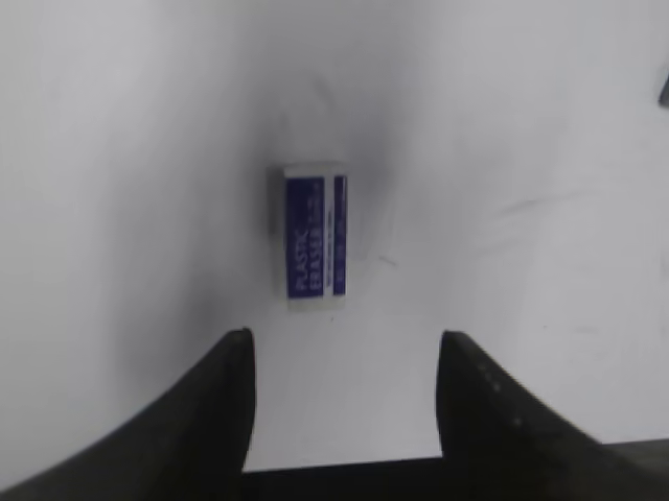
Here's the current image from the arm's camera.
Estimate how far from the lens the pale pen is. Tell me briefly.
This photo doesn't show any pale pen.
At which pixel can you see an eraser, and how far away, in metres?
<312, 233>, 0.162 m
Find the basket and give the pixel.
I don't see any basket in this image.
